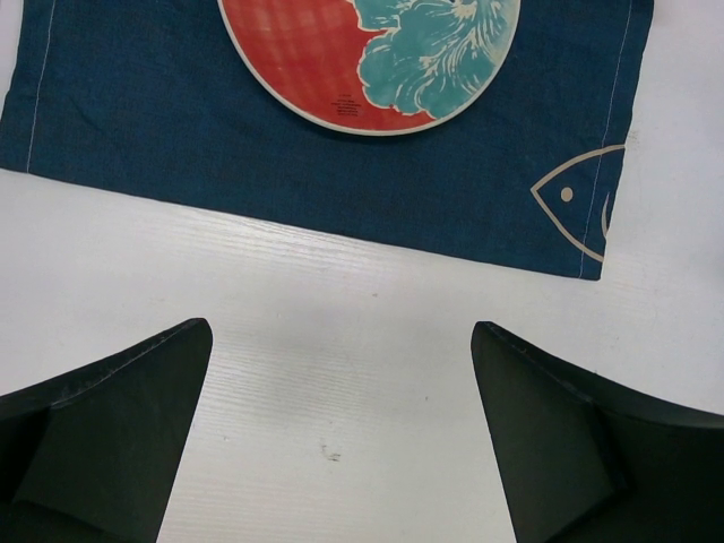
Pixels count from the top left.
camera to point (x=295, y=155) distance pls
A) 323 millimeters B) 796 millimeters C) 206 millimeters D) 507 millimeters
A

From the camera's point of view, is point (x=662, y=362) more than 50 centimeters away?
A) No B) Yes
A

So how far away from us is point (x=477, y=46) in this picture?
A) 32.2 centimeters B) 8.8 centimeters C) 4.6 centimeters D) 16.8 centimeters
A

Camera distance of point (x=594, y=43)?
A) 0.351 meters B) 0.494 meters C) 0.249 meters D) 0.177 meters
A

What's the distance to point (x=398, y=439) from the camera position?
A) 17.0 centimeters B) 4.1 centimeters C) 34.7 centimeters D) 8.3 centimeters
C

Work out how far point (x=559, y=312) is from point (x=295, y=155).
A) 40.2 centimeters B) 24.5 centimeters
B

